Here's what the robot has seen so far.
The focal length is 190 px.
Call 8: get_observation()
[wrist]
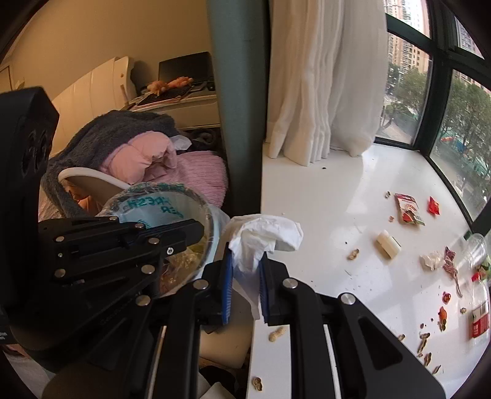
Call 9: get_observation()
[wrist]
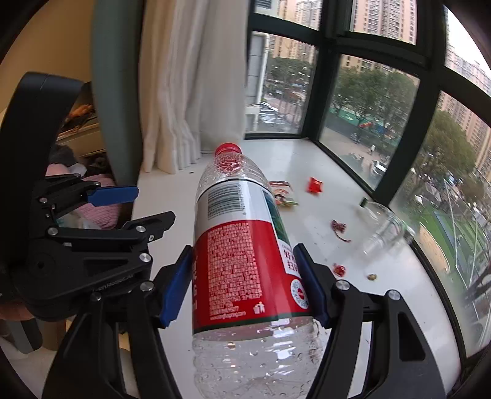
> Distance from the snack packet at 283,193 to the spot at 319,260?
approx 22.2 cm
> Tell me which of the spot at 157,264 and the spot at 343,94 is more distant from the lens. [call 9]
It's the spot at 343,94.
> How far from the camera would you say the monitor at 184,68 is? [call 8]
Around 85.2 cm.
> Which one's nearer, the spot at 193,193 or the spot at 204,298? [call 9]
The spot at 204,298.
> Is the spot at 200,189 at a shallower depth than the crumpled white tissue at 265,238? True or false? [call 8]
false
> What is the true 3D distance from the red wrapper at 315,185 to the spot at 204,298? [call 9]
Around 57.4 cm, point to point.
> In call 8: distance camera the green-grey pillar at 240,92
That's 47.2 cm.
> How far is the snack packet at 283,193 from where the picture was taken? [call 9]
That's 53.7 cm.
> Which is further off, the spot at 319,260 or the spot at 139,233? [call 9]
The spot at 319,260 is the more distant one.
